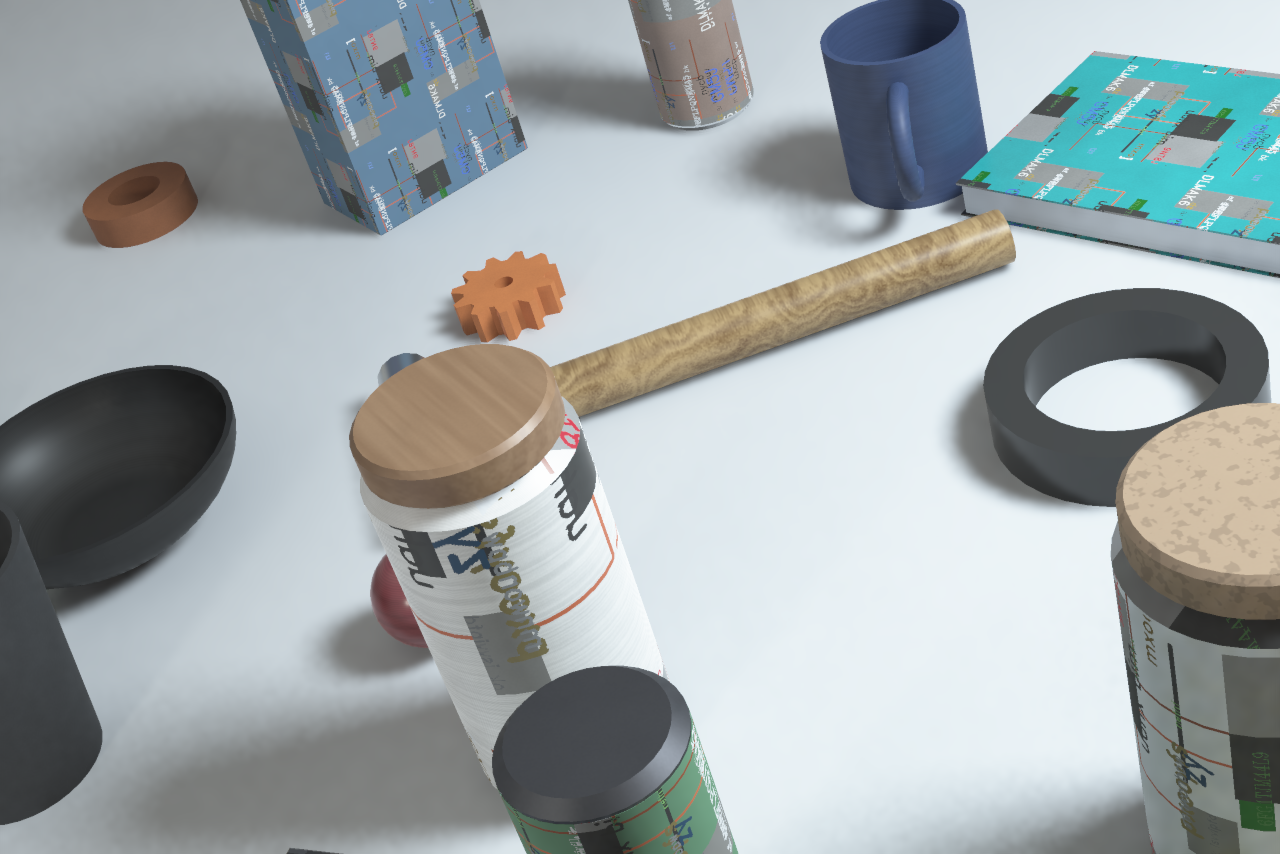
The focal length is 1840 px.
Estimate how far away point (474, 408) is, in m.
0.56
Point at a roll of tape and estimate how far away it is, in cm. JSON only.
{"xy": [140, 204], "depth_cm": 105.8}
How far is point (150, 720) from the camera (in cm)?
72.7
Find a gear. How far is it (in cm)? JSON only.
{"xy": [508, 296], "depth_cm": 87.9}
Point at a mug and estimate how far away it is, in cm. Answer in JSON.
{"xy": [905, 101], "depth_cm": 82.6}
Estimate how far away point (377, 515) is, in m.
0.57
